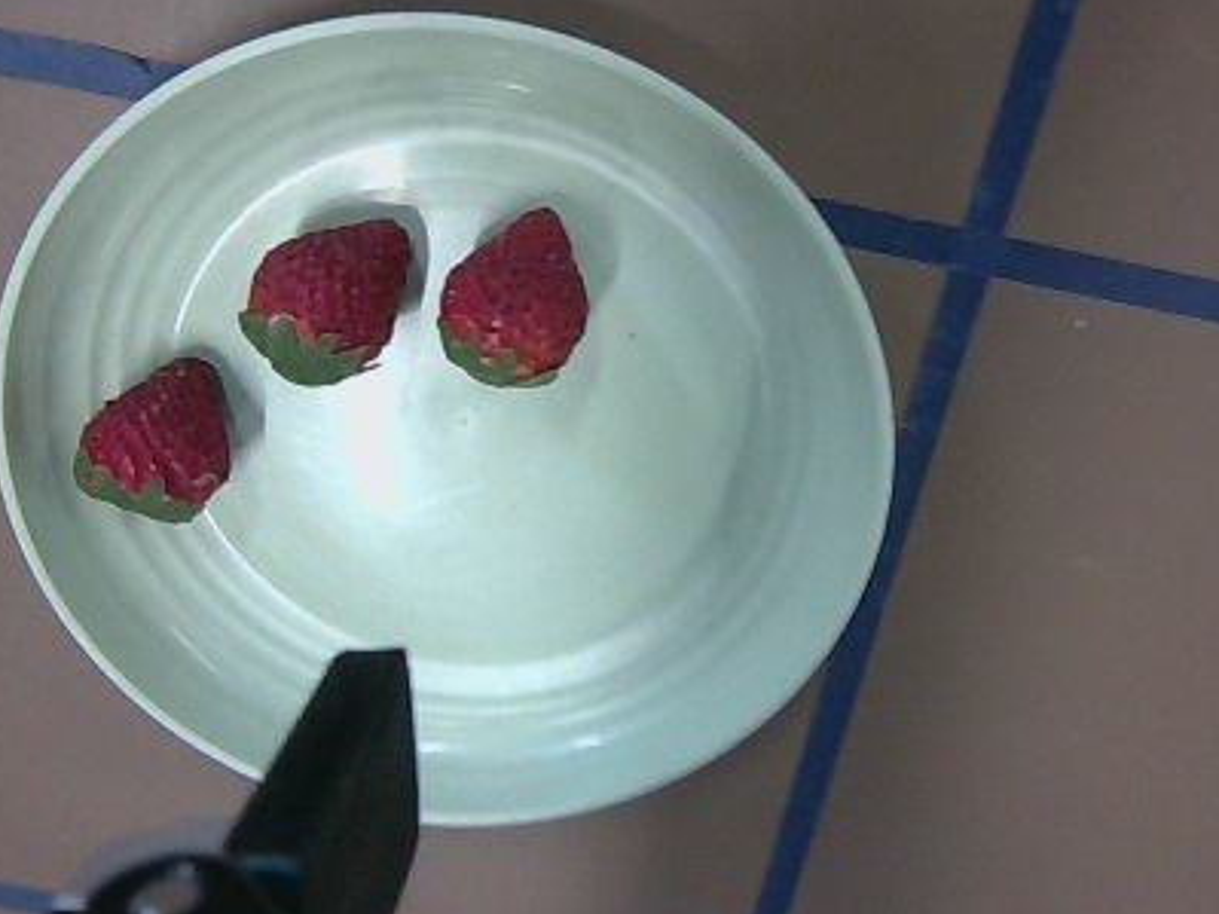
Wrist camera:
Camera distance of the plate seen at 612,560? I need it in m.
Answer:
0.348 m
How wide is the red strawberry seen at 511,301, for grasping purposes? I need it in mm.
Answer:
32 mm
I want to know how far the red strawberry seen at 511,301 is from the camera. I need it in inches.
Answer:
11.7 in
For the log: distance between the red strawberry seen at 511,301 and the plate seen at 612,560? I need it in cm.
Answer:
8.2 cm
